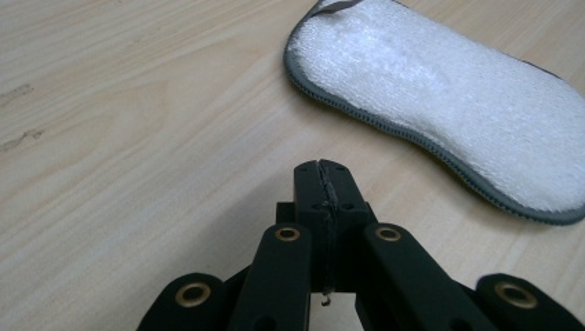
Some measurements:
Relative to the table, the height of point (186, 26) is zero centimetres.
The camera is thirteen centimetres above the table.
